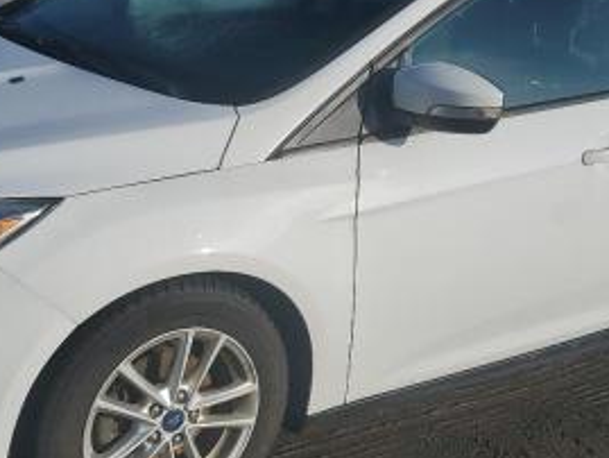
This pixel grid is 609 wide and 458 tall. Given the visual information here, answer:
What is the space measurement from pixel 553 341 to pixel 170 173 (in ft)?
5.02

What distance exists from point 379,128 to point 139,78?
693 millimetres

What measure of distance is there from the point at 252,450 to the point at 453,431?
983mm

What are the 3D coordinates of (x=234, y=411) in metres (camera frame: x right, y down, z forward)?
(-0.18, 0.48, 3.26)

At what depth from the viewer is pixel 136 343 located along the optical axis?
9.74 ft

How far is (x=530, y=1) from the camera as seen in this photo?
3779 mm

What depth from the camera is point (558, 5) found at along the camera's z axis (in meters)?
3.85

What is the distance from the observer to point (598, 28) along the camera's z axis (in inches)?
155

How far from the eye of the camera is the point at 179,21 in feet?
12.6

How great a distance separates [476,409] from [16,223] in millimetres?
1977

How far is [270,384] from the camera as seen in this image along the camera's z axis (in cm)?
326

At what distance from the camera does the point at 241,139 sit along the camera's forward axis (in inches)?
124

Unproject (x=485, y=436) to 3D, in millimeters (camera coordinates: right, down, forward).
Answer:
(589, 674, 4055)

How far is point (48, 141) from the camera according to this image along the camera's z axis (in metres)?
3.05

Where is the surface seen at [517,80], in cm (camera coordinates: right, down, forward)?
(63, -44, 370)

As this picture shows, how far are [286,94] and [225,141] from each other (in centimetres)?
24

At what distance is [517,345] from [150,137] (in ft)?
4.62

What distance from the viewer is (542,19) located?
380 centimetres
